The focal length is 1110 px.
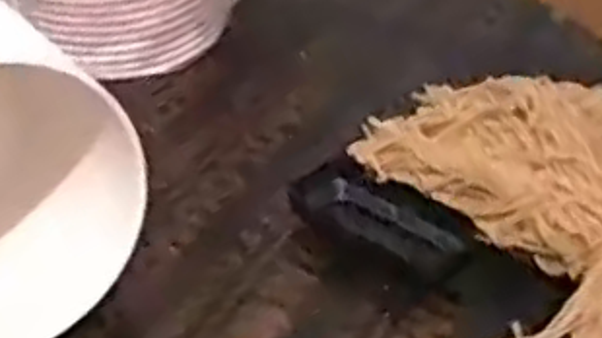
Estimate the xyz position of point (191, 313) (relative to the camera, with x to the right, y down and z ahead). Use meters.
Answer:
(-0.061, 0.081, 0.619)

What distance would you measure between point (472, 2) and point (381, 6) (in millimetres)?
71

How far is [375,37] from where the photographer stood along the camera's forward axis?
2.807 feet

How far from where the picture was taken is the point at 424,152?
2.170ft

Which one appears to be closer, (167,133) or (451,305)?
(451,305)

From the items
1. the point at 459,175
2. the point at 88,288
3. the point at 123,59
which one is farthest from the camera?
the point at 123,59

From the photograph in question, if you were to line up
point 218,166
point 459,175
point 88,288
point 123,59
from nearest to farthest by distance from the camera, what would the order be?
point 88,288 → point 459,175 → point 218,166 → point 123,59

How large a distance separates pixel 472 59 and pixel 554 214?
0.270m

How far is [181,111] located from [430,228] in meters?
0.230

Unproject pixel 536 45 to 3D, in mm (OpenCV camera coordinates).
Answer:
(175, -92, 840)

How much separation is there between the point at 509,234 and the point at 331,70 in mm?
262

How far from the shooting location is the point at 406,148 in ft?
2.206

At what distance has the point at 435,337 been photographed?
1.968ft

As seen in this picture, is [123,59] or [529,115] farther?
[123,59]

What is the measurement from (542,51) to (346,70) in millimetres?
146

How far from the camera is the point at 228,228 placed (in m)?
0.676

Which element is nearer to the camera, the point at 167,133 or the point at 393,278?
the point at 393,278

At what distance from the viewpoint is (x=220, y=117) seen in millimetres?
784

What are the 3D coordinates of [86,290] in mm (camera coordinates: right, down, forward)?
(-112, 64, 578)

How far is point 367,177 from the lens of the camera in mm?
678

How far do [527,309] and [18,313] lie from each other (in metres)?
0.271

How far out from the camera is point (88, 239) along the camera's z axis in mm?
574

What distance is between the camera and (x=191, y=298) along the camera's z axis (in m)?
0.629
